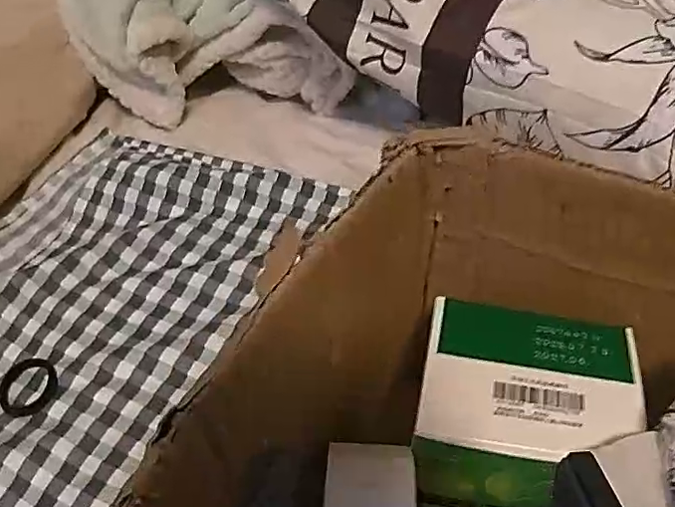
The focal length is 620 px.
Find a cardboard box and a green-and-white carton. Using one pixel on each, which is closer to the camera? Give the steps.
Cardboard box: at (467, 217), depth ≈ 26.0 cm
Green-and-white carton: at (517, 388), depth ≈ 23.6 cm
Compare the depths: 23.6 < 26.0
Answer: green-and-white carton
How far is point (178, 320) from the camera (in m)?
0.35
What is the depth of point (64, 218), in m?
0.40
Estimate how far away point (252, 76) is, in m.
0.56
